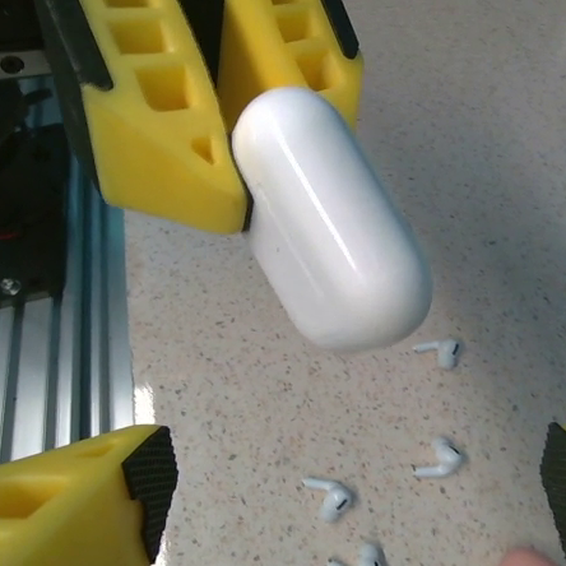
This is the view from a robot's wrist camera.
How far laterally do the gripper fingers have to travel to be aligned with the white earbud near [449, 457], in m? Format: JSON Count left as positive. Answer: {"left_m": -0.060}
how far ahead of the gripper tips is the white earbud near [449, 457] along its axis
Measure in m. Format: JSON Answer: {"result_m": 0.159}
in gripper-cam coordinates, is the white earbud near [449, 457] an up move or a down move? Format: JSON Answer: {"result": "down"}
